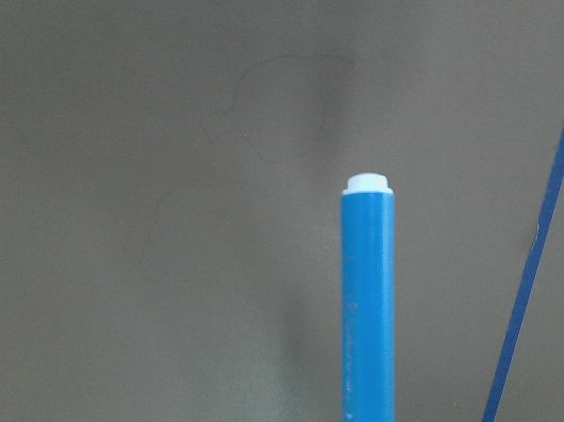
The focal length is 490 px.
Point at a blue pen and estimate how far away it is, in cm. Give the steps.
Pixel: (368, 203)
Opposite edges: (342, 342), (393, 342)
Span in pixels = 393 - 342 = 51 px
Real span ≈ 1.4 cm
Depth = focal length × real span / span in pixels = 490 × 1.4 / 51 = 13.5 cm
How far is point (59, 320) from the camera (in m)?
0.366
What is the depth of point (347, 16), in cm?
31.4
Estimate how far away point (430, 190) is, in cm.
35.1
